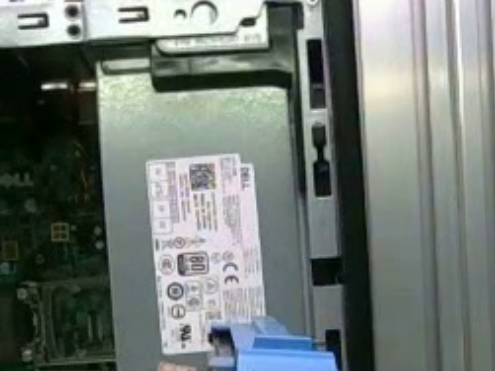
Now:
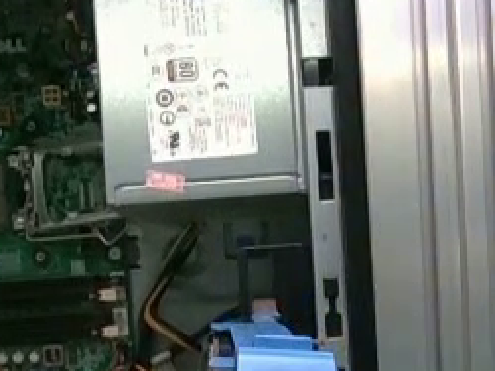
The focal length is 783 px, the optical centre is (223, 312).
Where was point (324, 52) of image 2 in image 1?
[334, 251]
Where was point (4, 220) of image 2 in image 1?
[13, 352]
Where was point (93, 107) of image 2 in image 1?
[101, 246]
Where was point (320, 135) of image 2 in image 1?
[330, 333]
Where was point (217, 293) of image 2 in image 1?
out of view
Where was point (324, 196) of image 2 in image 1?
out of view
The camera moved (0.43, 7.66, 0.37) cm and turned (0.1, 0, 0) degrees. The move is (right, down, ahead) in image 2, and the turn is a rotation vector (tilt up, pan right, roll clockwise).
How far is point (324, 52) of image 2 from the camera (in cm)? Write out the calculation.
In image 1: (334, 251)
Lens distortion: small
Without the rotation = (334, 251) rotated by (-0.1, 0, 0) degrees = (334, 252)
Disparity in y = 252 - 52 = 200 px
Pixels from centre = 252 - 312 = -60 px
Depth = (focal length * move down - pixels from centre * move ahead) / disparity = (783 * 7.66 - (-60) * 0.37) / 200 = (5997.78 - (-22.2)) / 200 = 6019.98 / 200 = 30.1 cm
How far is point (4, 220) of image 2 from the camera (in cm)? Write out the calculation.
In image 1: (13, 352)
Lens distortion: small
Without the rotation = (13, 352) rotated by (-0.1, 0, 0) degrees = (13, 353)
Disparity in y = 353 - 220 = 133 px
Pixels from centre = 353 - 312 = 41 px
Depth = (focal length * move down - pixels from centre * move ahead) / disparity = (783 * 7.66 - 41 * 0.37) / 133 = (5997.78 - 15.17) / 133 = 5982.61 / 133 = 45.0 cm
